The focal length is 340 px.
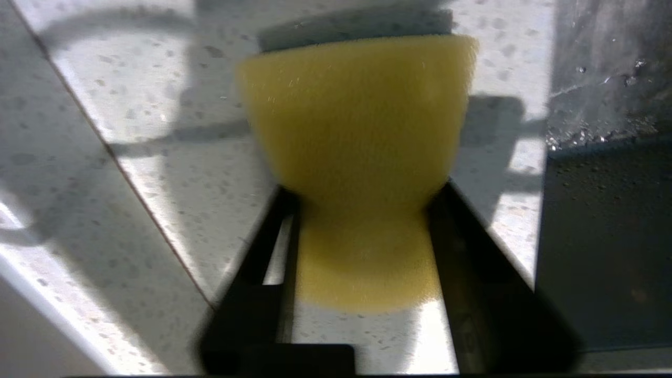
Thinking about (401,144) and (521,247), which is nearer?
(401,144)

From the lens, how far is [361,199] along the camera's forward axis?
109mm

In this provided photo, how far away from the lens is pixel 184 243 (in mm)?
150

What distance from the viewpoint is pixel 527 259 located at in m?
0.145

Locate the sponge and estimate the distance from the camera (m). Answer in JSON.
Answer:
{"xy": [357, 151], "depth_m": 0.100}

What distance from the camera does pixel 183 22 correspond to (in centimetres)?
10.2

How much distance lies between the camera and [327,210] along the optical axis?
113 millimetres

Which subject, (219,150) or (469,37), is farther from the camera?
(219,150)

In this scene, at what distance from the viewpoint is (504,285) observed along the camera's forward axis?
80mm

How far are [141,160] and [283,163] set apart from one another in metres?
0.061

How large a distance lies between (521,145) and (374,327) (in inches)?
4.36

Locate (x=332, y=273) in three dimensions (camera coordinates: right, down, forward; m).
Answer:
(-0.002, 0.030, 0.126)

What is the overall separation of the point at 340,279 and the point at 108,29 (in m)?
0.112

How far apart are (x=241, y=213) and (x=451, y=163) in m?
0.084

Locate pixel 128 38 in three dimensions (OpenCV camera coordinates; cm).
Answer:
(-6.5, -4.8, 10.5)

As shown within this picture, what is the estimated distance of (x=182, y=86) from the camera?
0.112 meters

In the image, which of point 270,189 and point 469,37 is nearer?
point 469,37

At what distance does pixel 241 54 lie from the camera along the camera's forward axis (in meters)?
0.106
